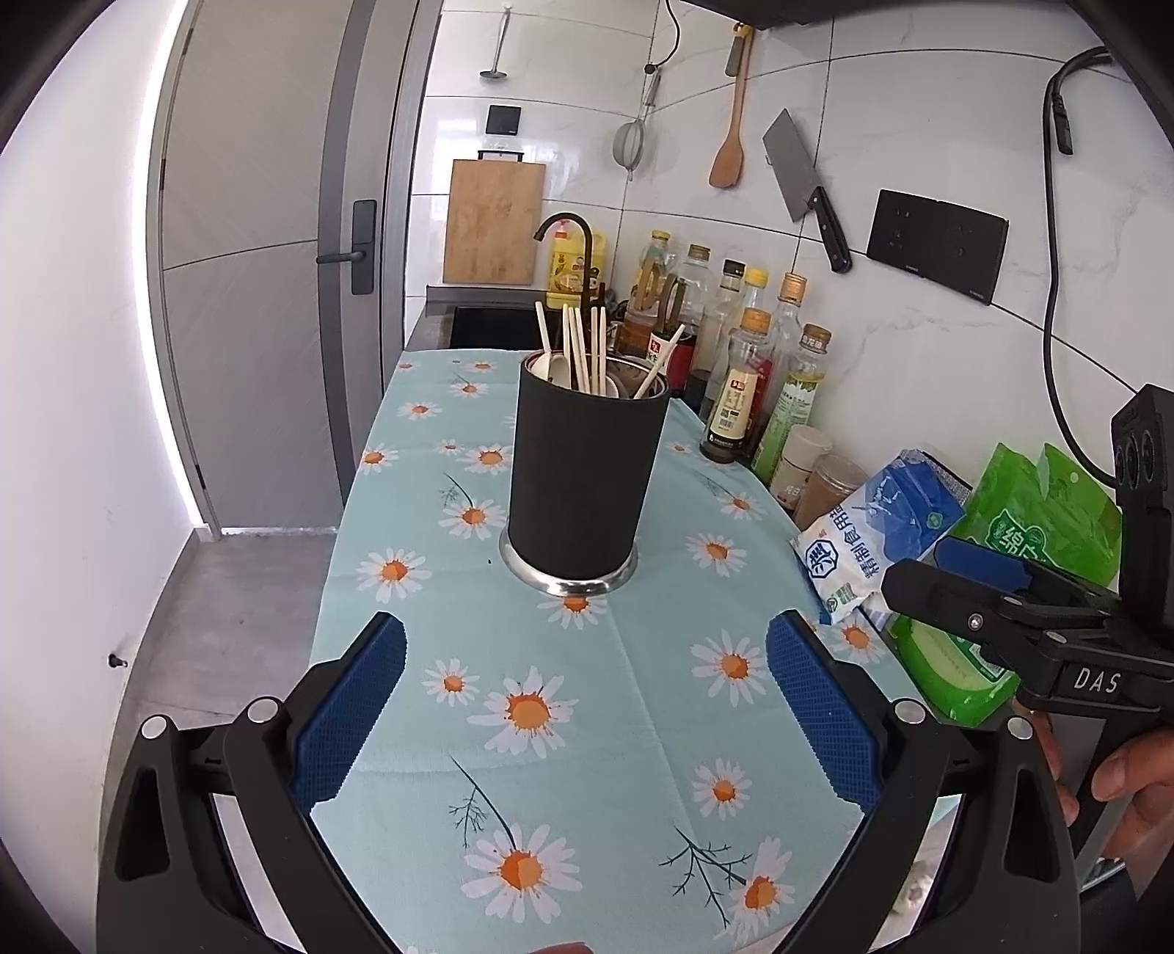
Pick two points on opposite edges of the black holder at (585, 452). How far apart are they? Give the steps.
True span ≈ 9.9 cm
Edge pixels: (513, 467), (647, 489)
Span in pixels = sqrt((647 - 513)^2 + (489 - 467)^2) = 136 px
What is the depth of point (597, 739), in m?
0.254
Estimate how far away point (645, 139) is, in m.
0.934
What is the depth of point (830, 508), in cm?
42.2
